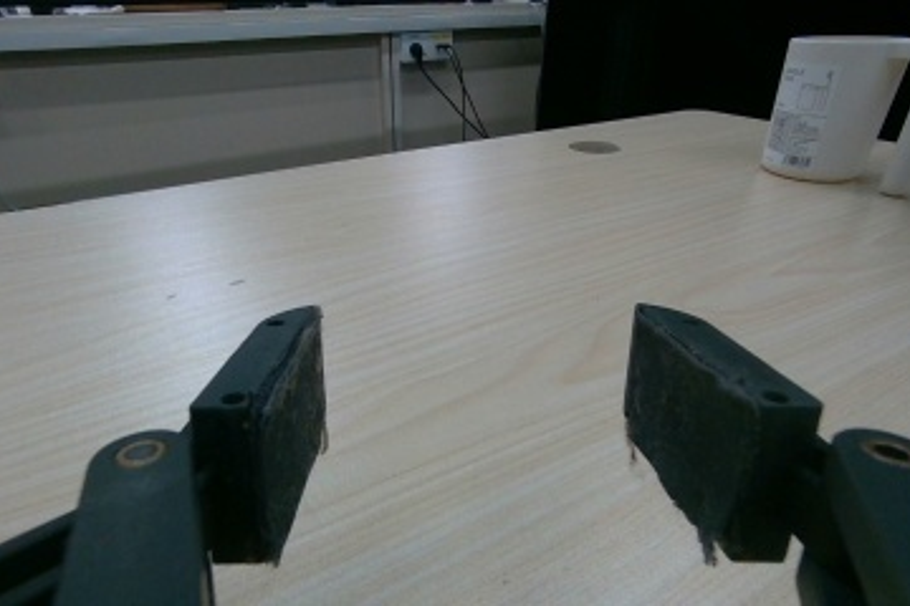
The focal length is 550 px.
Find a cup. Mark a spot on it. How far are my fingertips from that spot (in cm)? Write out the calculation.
Where the fingertips would meet: at (479, 339), depth ≈ 11.4 cm
Cup: at (843, 69), depth ≈ 37.9 cm
Forward = object depth - fingertip depth = 37.9 - 11.4 = 26.5 cm
Right of the fingertips ≈ 27.6 cm
Down from the fingertips ≈ -17.1 cm
Total distance = √(forward² + right² + down²) = √(26.5² + 27.6² + (-17.1)²) = 41.9 cm
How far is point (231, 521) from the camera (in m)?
0.071
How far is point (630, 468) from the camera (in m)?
0.172
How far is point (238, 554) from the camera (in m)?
0.073
